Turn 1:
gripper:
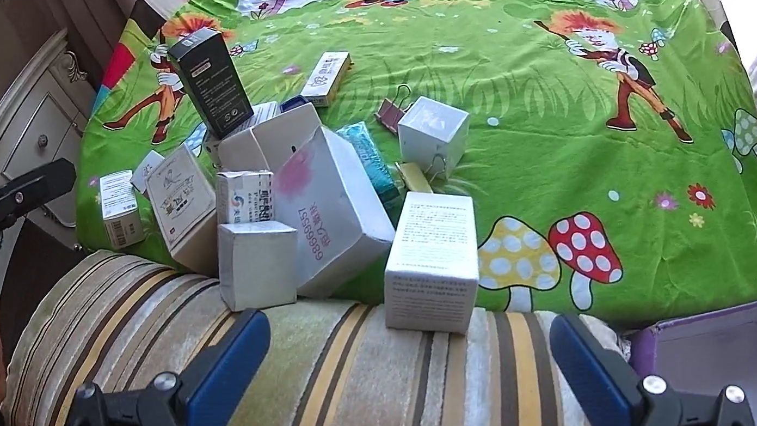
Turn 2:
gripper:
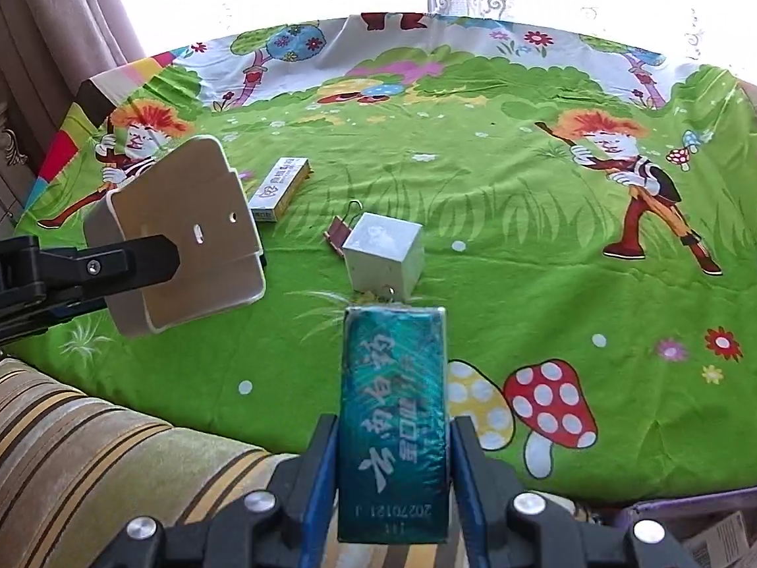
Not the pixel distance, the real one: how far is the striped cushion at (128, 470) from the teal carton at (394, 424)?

Roughly 13.9 cm.

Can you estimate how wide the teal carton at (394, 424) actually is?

Roughly 2.9 cm.

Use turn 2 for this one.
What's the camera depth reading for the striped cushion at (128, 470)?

Roughly 14.9 cm.

